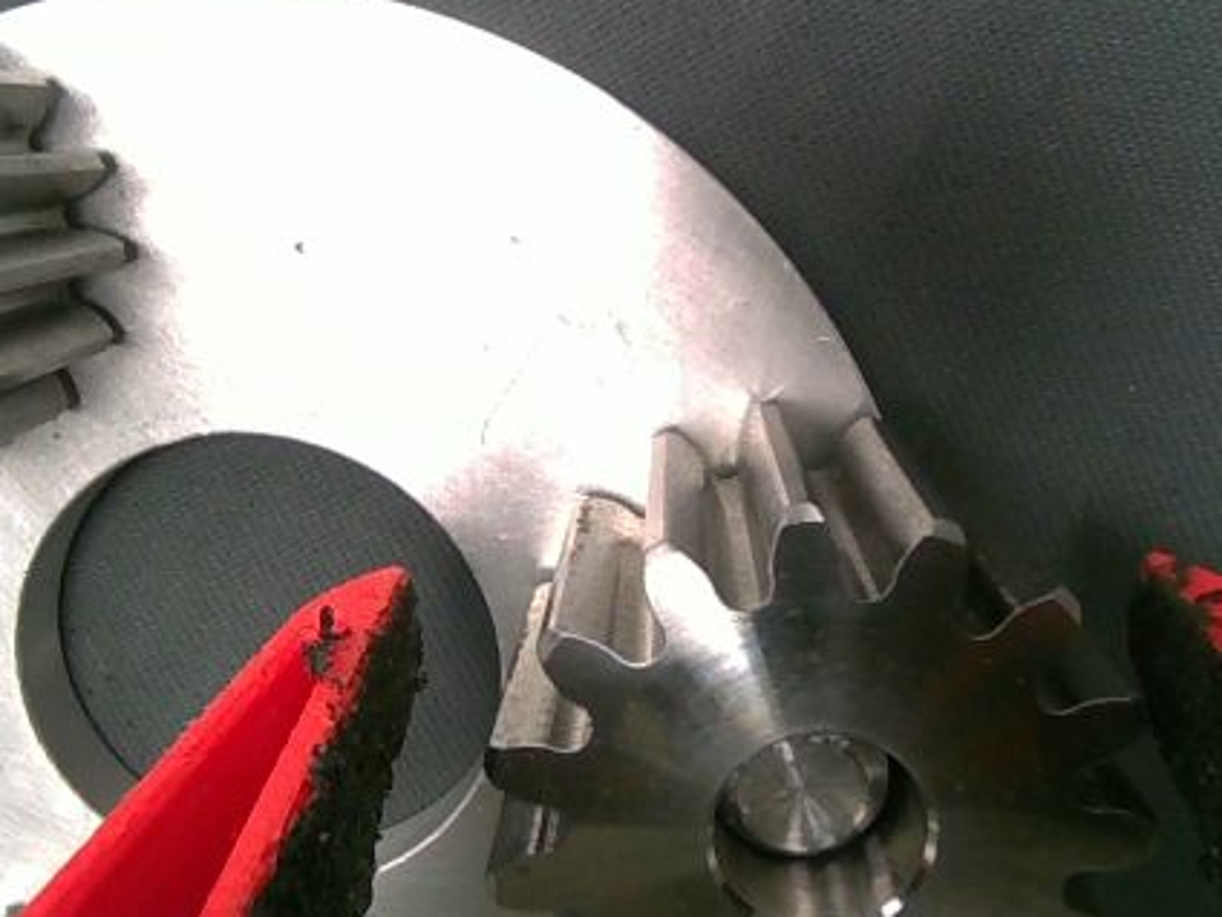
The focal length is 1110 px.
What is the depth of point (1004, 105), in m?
0.11
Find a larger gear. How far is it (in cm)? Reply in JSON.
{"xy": [788, 768], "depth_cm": 8.9}
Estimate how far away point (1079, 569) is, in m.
0.12
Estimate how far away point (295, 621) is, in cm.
7.9
